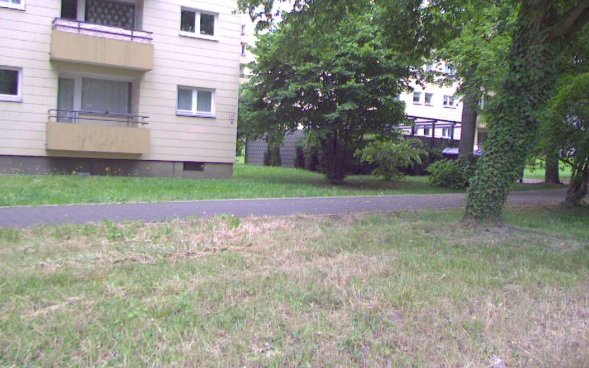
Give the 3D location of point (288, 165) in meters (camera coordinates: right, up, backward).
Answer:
(-0.34, 0.93, -27.71)

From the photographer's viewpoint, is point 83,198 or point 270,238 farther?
point 83,198

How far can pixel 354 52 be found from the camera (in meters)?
18.1

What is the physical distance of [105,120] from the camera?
18.3 meters

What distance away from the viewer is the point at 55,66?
654 inches

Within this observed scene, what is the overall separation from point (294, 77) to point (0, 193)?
9.49 meters

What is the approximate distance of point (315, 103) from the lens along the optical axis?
16913mm

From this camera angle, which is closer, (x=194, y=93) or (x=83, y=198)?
(x=83, y=198)

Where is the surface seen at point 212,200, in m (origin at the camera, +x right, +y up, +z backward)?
(-1.72, -0.33, -11.55)

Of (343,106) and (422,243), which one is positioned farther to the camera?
(343,106)

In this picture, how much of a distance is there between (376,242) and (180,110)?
13.2 meters

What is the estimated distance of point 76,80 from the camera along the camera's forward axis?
17868 millimetres

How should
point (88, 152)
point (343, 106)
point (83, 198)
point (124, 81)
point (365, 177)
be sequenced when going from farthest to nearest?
point (365, 177), point (124, 81), point (88, 152), point (343, 106), point (83, 198)

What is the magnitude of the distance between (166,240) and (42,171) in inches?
460

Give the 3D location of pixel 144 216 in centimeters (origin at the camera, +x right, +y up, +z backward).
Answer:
(-245, -51, -895)

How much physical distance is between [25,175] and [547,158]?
1299 cm

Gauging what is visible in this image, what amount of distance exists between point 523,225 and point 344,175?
10927mm

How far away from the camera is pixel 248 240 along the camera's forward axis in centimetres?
700

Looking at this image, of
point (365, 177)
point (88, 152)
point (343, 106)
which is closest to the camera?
point (343, 106)

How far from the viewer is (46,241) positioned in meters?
6.21

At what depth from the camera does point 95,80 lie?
721 inches

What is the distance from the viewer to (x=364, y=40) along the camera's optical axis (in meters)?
18.1

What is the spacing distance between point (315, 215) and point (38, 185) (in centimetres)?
726
